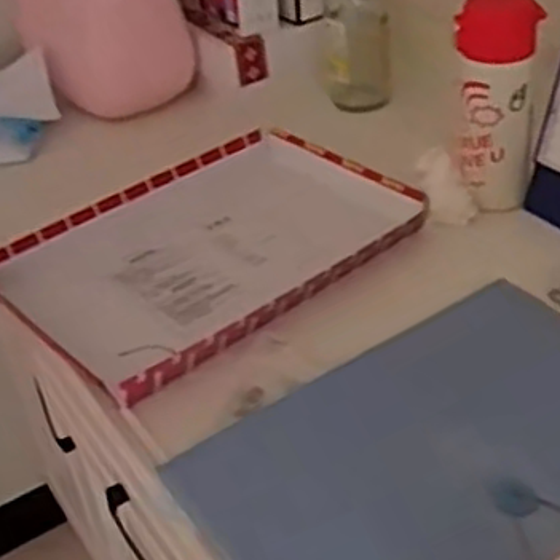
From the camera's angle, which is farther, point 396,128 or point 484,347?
point 396,128

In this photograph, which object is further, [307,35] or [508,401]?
[307,35]

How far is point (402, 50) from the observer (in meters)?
0.986

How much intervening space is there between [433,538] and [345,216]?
0.939ft

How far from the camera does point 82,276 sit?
2.791ft

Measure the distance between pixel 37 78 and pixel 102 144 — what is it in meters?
0.102

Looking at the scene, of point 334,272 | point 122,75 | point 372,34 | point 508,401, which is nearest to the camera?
point 508,401

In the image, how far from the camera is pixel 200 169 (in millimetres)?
942

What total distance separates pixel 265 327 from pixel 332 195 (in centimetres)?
16.4

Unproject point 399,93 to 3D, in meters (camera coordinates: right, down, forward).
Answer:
(0.130, -0.202, 1.023)

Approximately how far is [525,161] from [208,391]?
1.133ft

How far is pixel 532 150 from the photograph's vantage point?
830 millimetres

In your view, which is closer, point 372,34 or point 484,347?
point 484,347

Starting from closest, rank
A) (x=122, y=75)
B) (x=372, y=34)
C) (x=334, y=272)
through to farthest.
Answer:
(x=334, y=272)
(x=372, y=34)
(x=122, y=75)

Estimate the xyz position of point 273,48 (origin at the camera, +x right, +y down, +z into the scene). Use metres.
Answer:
(-0.007, -0.256, 1.051)

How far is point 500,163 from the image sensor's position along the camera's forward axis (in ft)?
2.750

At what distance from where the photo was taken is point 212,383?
74.9 centimetres

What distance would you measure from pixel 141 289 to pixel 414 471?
285 millimetres

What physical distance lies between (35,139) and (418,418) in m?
0.560

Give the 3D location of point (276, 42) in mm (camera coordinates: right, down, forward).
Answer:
(-4, -264, 1051)

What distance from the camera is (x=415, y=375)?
0.722 metres

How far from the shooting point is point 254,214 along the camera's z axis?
88.5 cm

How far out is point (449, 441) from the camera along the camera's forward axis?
0.710 meters
